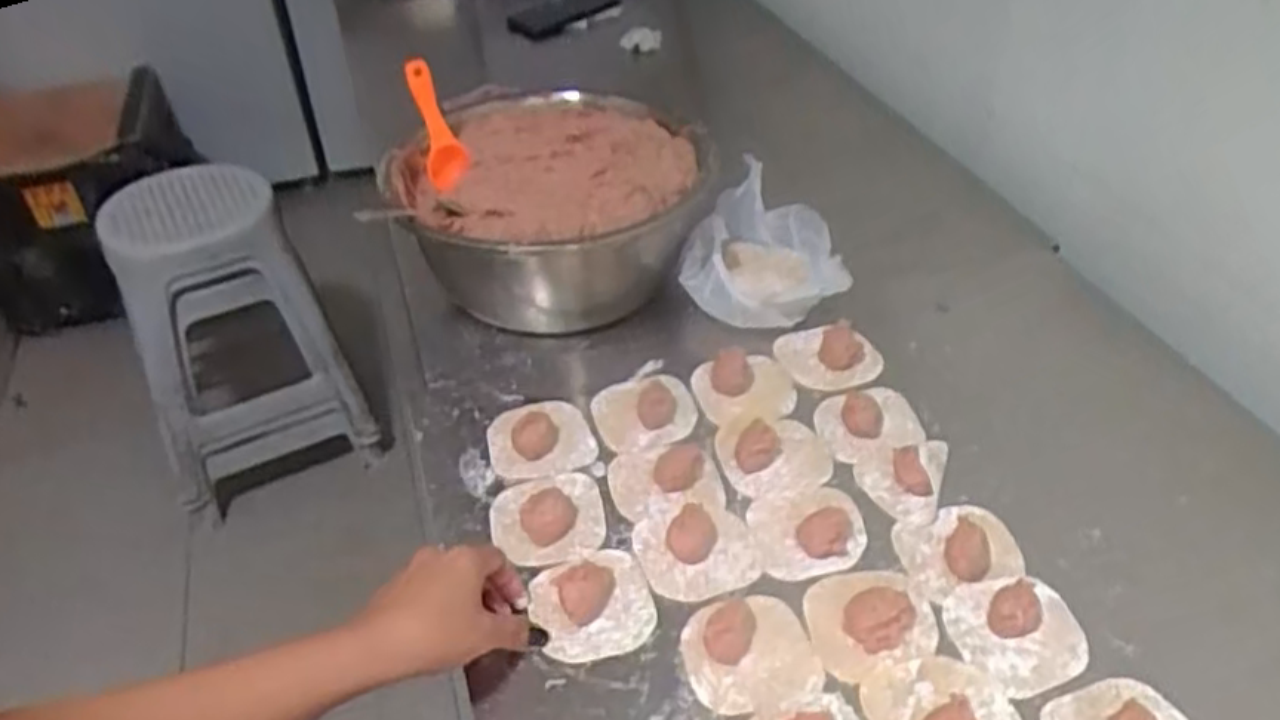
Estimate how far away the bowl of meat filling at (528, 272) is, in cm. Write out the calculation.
Edges: (376, 183), (717, 183)
Actual size: about 31.2 cm
Apparent size = 717 - 376 = 341 px
Focal length: about 980 px
Distance from the camera = focal length * actual size / apparent size = 980 * 31.2 / 341 = 89.7 cm
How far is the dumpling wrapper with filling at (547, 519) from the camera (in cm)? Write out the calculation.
Edges: (488, 519), (606, 519)
Actual size: about 8.2 cm
Apparent size = 606 - 488 = 118 px
Distance from the camera = focal length * actual size / apparent size = 980 * 8.2 / 118 = 68.1 cm
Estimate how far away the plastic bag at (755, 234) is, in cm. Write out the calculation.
Edges: (723, 191), (838, 294)
Actual size: about 13.4 cm
Apparent size = sqrt((838 - 723)^2 + (294 - 191)^2) = 154 px
Distance from the camera = focal length * actual size / apparent size = 980 * 13.4 / 154 = 85.3 cm
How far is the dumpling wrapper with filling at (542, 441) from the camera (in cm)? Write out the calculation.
Edges: (489, 461), (597, 440)
Actual size: about 8.2 cm
Apparent size = sqrt((597 - 489)^2 + (461 - 440)^2) = 110 px
Distance from the camera = focal length * actual size / apparent size = 980 * 8.2 / 110 = 73.1 cm
